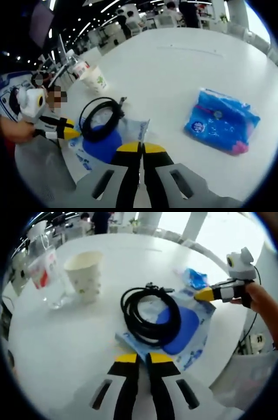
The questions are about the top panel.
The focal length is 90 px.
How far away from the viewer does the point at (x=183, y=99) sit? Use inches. That's 6.7 in.
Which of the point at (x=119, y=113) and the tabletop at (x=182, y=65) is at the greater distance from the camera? The tabletop at (x=182, y=65), I'd say.
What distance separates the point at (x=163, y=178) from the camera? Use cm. Looks like 4.4 cm.
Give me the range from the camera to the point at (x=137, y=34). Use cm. About 77.5 cm from the camera.
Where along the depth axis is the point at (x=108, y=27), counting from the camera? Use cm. About 342.3 cm from the camera.
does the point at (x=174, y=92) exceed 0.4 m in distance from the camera Nope.
